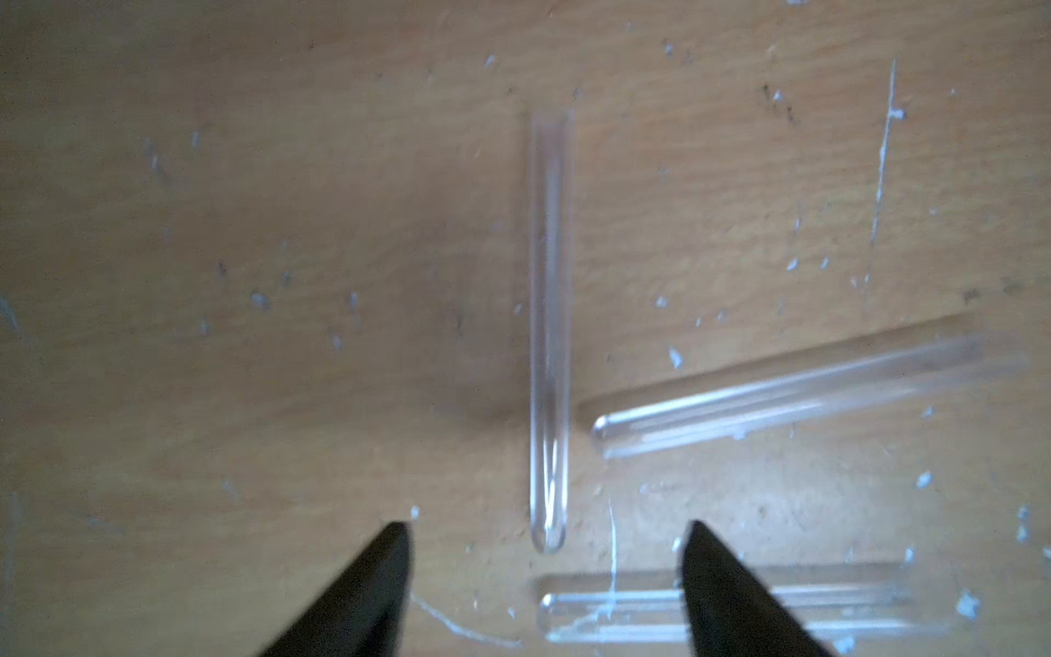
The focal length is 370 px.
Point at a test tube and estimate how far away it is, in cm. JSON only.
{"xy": [552, 121], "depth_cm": 13.6}
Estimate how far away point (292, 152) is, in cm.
13.9
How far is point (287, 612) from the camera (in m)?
0.15
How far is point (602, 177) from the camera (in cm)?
13.7
